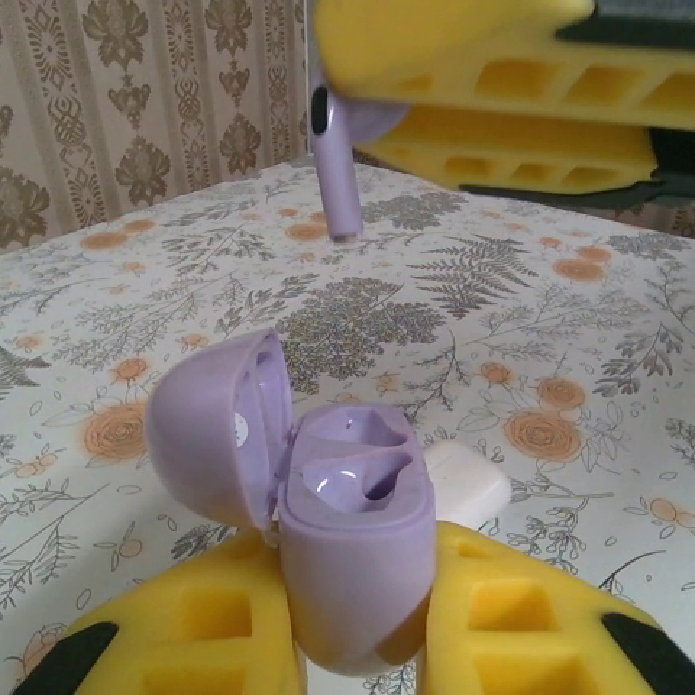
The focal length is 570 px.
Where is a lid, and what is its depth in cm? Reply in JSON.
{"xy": [219, 411], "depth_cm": 6.6}
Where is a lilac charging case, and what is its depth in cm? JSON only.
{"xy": [340, 471], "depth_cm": 7.9}
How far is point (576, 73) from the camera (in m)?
0.073
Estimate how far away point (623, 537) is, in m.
0.243
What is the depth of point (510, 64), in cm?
7.8
